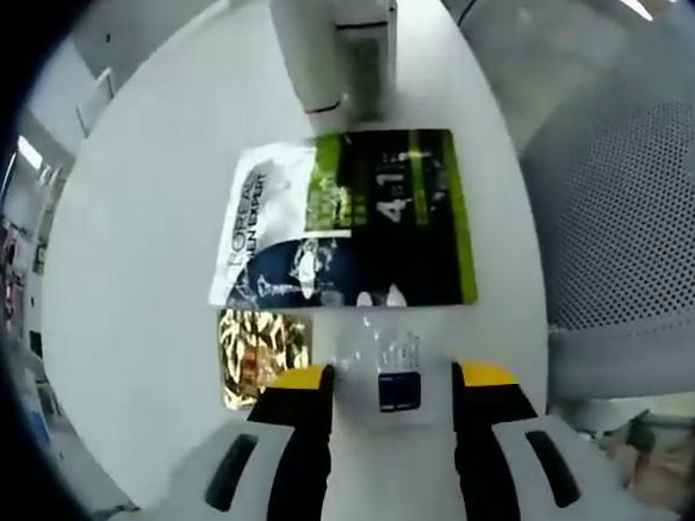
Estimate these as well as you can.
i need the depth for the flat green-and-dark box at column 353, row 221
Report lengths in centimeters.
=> 14.3 cm.
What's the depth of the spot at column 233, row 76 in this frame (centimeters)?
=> 23.0 cm.
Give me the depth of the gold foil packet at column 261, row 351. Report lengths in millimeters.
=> 135 mm.
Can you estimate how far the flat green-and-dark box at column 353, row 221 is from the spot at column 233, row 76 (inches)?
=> 10.6 in.
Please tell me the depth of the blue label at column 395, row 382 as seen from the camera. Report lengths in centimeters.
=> 11.9 cm.
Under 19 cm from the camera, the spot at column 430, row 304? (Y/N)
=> Y.
